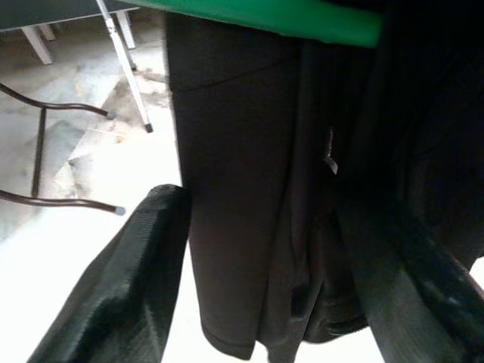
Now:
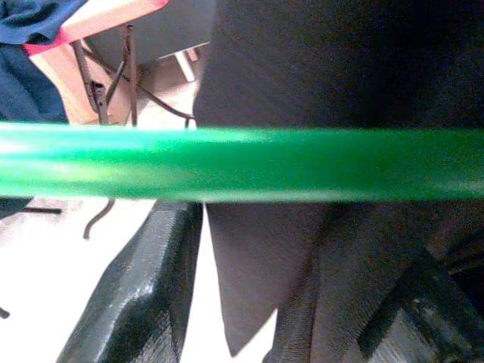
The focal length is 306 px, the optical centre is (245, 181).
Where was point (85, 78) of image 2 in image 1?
out of view
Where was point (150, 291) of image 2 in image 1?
moved
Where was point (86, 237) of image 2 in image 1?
out of view
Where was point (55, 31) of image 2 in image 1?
out of view
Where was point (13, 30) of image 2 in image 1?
out of view
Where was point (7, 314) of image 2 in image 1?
out of view
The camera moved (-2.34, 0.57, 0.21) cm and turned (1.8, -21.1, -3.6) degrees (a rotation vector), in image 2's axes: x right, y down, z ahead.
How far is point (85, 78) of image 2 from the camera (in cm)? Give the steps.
Same point in image 1: out of view, so can't triangulate
Estimated depth ≈ 69.2 cm
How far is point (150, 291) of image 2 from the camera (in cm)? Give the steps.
Same point in image 1: it moved, so can't triangulate
Estimated depth ≈ 5.5 cm
